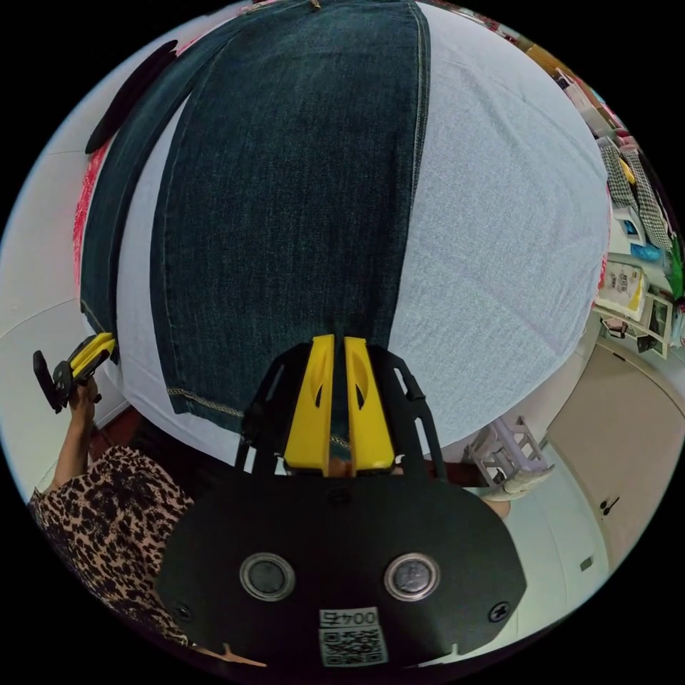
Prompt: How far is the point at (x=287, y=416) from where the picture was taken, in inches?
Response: 2.9 in

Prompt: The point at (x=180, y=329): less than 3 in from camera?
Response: No

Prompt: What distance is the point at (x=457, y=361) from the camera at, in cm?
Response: 16.1 cm

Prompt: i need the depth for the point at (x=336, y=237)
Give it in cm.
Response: 13.3 cm

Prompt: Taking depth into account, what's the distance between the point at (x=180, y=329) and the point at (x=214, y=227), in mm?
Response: 117 mm

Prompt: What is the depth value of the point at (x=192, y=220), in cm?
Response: 13.4 cm

